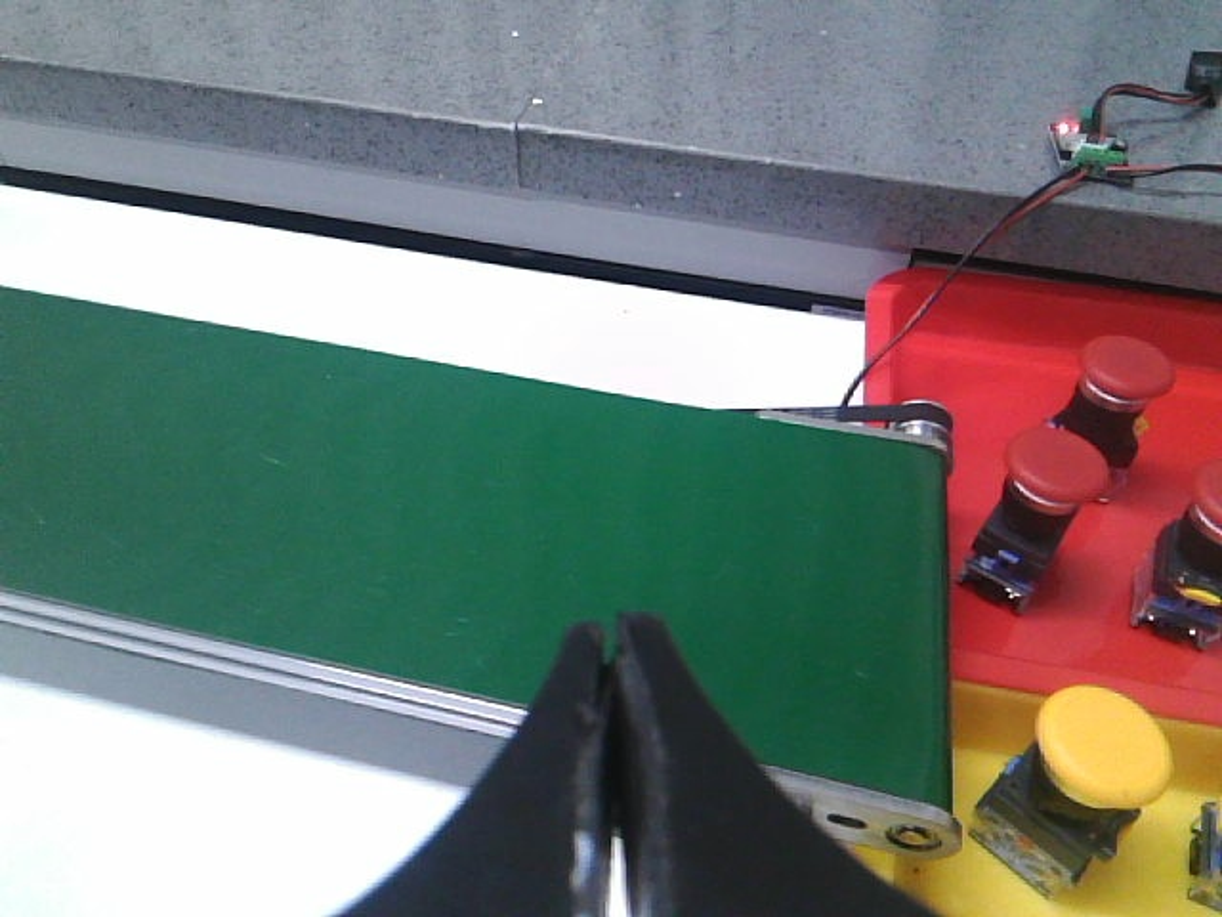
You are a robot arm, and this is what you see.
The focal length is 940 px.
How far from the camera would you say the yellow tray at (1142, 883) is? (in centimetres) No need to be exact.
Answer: 32 centimeters
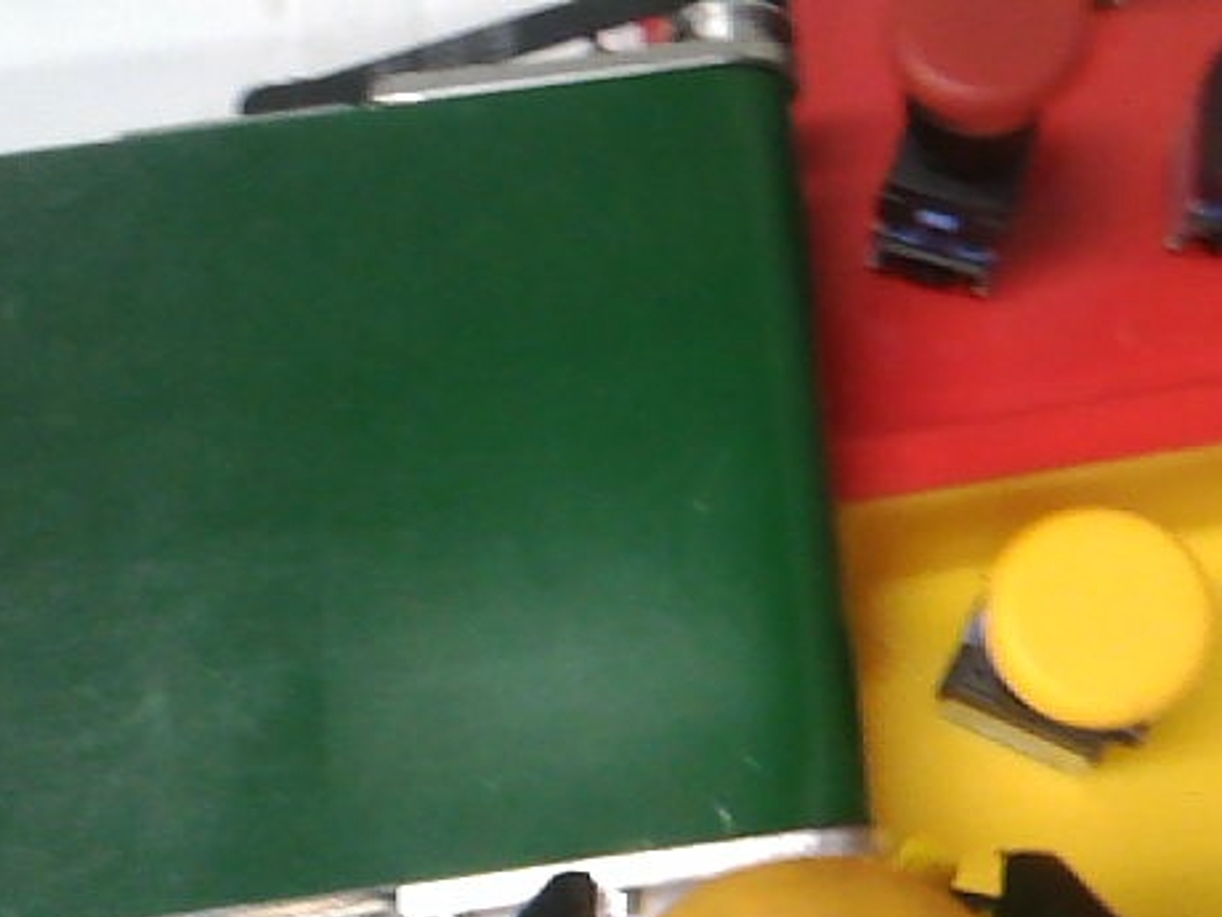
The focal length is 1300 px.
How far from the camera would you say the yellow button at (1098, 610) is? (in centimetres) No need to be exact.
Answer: 22 centimeters
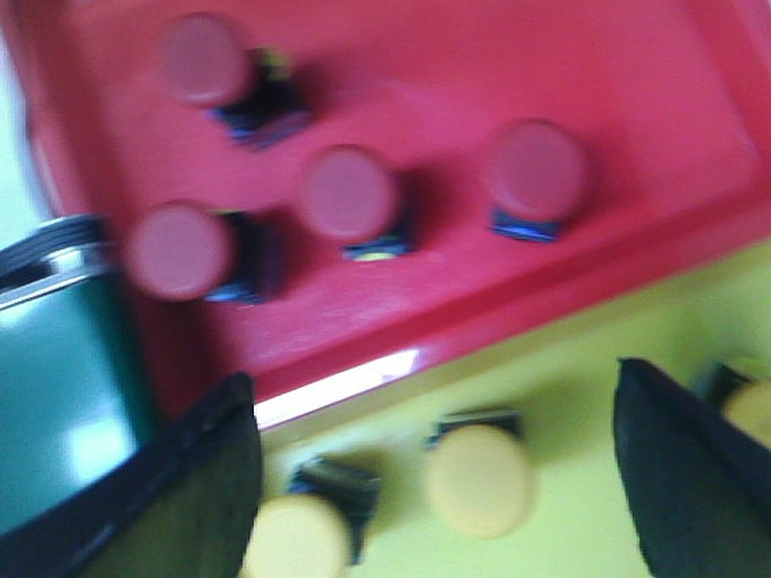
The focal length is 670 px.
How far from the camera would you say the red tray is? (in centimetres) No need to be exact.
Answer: 32 centimeters
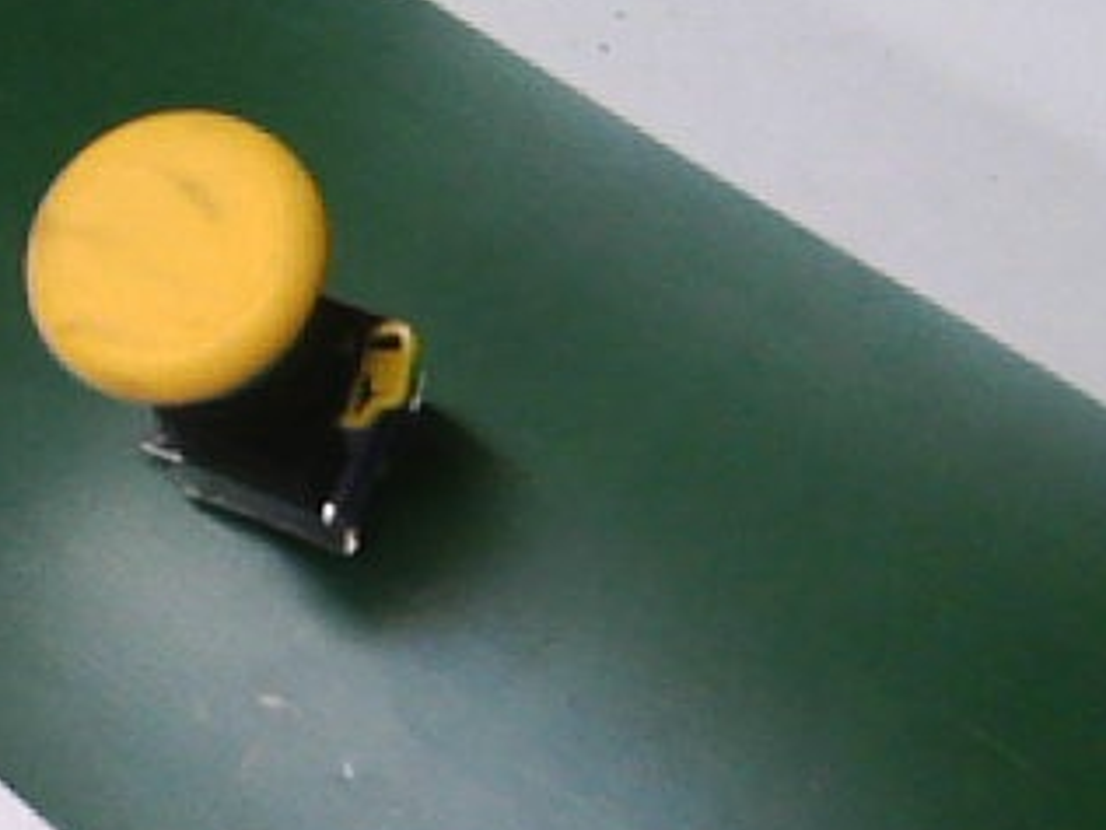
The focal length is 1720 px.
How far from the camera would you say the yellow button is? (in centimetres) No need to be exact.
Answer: 19 centimeters
